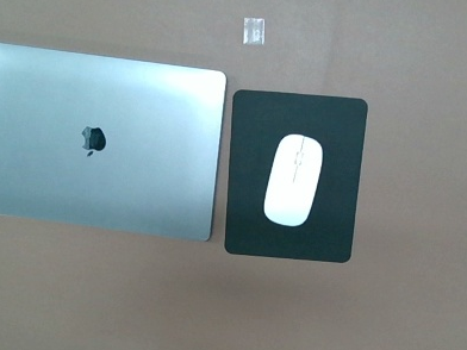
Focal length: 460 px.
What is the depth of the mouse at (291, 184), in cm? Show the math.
Real size: about 11.3 cm
Opposite edges: (282, 223), (304, 136)
Size in pixels = sqrt((304 - 282)^2 + (223 - 136)^2) = 90 px
Depth = focal length * real size / size in pixels = 460 * 11.3 / 90 = 57.8 cm
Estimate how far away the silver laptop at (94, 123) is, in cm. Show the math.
Real size: about 20.9 cm
Opposite edges: (82, 224), (103, 57)
Size in pixels = sqrt((103 - 82)^2 + (224 - 57)^2) = 168 px
Depth = focal length * real size / size in pixels = 460 * 20.9 / 168 = 57.2 cm
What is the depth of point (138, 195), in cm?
58.0
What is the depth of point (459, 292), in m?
0.60
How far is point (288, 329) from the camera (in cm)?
61.9
